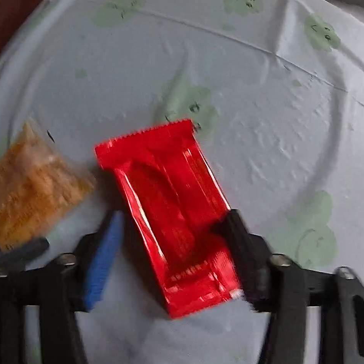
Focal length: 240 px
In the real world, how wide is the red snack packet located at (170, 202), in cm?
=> approximately 5.1 centimeters
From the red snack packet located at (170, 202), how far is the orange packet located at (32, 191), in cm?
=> approximately 8.4 centimeters
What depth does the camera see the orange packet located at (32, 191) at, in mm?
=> approximately 124 millimeters
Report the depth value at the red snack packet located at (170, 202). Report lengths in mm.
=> approximately 124 millimeters
